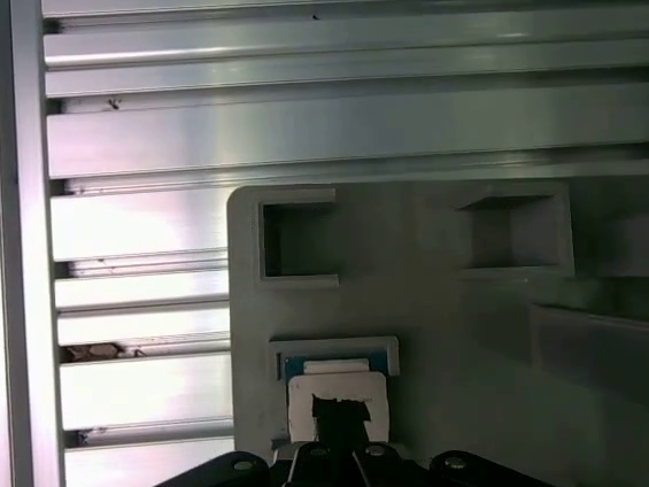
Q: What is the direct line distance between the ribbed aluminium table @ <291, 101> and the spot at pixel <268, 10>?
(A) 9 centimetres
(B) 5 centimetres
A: (B)
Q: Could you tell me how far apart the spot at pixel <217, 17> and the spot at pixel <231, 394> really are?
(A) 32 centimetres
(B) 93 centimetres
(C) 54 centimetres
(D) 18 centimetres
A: (D)
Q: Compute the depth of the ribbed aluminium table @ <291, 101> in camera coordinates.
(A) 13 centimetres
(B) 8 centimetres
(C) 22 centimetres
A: (C)
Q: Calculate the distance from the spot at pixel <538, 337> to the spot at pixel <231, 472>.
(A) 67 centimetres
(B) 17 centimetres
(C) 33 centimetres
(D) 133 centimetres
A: (B)
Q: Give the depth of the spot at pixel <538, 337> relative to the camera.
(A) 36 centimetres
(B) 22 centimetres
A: (B)
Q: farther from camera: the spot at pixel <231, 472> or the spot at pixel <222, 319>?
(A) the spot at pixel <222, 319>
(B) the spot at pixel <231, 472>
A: (A)
